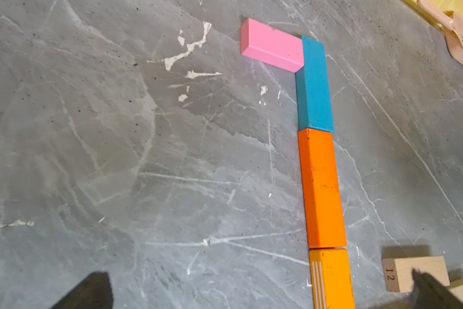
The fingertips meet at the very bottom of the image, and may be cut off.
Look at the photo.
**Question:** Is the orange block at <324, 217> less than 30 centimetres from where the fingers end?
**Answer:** yes

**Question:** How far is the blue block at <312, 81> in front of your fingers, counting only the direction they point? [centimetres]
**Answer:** 20.6 centimetres

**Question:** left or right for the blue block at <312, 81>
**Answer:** right

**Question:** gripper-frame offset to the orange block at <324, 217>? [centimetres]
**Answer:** right: 5.4 centimetres; down: 8.7 centimetres; forward: 12.0 centimetres

